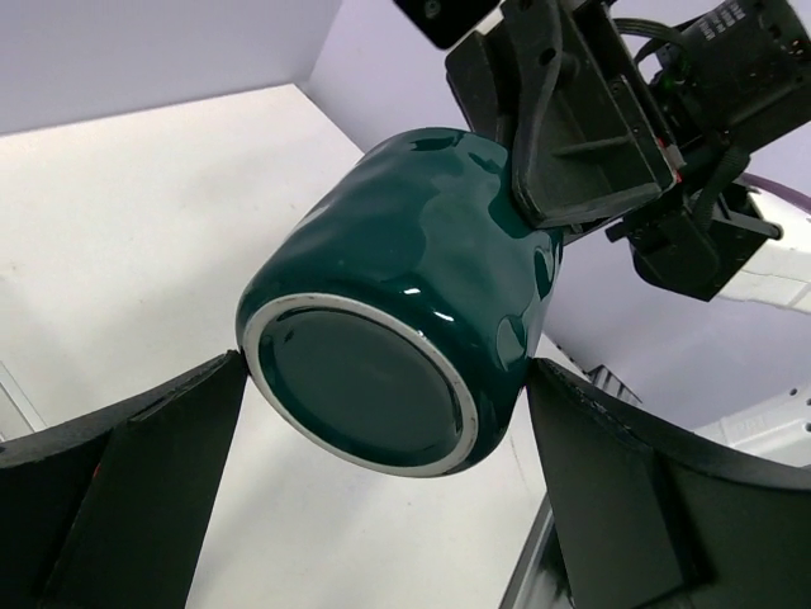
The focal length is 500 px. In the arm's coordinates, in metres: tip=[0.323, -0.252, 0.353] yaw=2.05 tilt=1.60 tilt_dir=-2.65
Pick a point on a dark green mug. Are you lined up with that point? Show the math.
Dark green mug: at (389, 322)
Where the gripper would land if it went straight down: (383, 366)
Offset right in the image ≈ -0.015 m
Offset up in the image ≈ -0.015 m (measured in the arm's xy plane; from this camera angle, the point appears above the landing spot)
Image right, in the arm's axes = (cos(yaw), sin(yaw)) = (cos(2.05), sin(2.05)) = (-0.461, 0.887)
Image up, in the arm's axes = (-sin(yaw), cos(yaw)) = (-0.887, -0.461)
Move = offset right * image right + offset up * image up = -0.015 * (-0.461, 0.887) + (-0.015) * (-0.887, -0.461) = (0.020, -0.006) m
New position = tip + move = (0.323, -0.252) + (0.020, -0.006) = (0.343, -0.258) m
Length of the move = sqrt(0.020^2 + (-0.006)^2) = 0.021 m
Lined up (within 0.02 m)? 0.021 >= 0.02, so no
